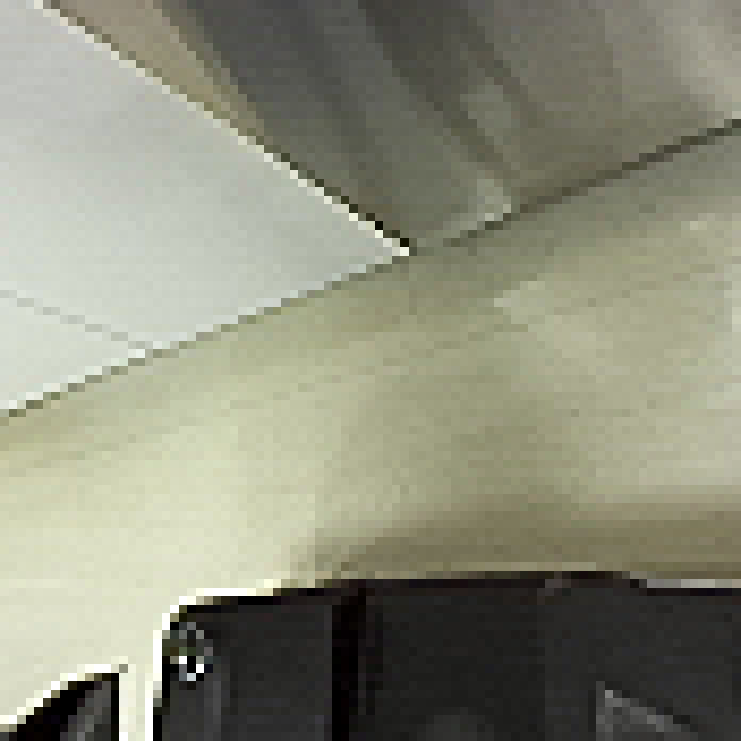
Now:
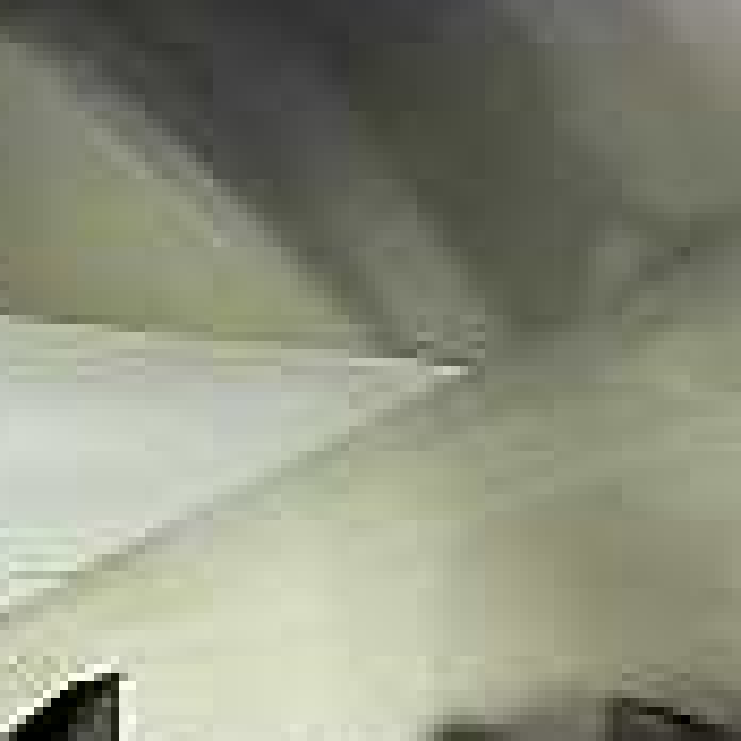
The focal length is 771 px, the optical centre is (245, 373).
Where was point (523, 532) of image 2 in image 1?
[418, 395]
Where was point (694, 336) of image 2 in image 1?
[579, 256]
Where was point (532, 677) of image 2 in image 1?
[399, 507]
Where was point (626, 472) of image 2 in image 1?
[507, 353]
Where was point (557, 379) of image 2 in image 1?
[471, 279]
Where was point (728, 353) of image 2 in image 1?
[600, 270]
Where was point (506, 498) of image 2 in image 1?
[410, 368]
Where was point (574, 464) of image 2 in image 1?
[470, 344]
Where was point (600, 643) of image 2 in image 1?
[458, 480]
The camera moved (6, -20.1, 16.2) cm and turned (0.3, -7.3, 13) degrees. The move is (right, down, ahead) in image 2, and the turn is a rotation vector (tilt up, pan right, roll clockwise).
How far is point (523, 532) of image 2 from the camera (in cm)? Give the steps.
Match in image 1: (418, 395)
Lens distortion: small
Without the rotation = (418, 395) rotated by (-0.3, 7.3, -13) degrees = (525, 348)
Parallax in y = 348 - 532 = -184 px
Pixels from centre = 348 - 373 = -25 px
Depth = (focal length · move down - pixels from centre · move ahead) / parallax = (771 · (-20.1) - (-25) · 16.2) / (-184) = (-15497.1 - (-405)) / (-184) = -15092.1 / (-184) = 82.0 cm
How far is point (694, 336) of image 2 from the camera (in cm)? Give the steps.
Match in image 1: (579, 256)
Lens distortion: small
Without the rotation = (579, 256) rotated by (-0.3, 7.3, -13) degrees = (664, 164)
Parallax in y = 164 - 336 = -172 px
Pixels from centre = 164 - 373 = -209 px
Depth = (focal length · move down - pixels from centre · move ahead) / parallax = (771 · (-20.1) - (-209) · 16.2) / (-172) = (-15497.1 - (-3385.8)) / (-172) = -12111.3 / (-172) = 70.4 cm
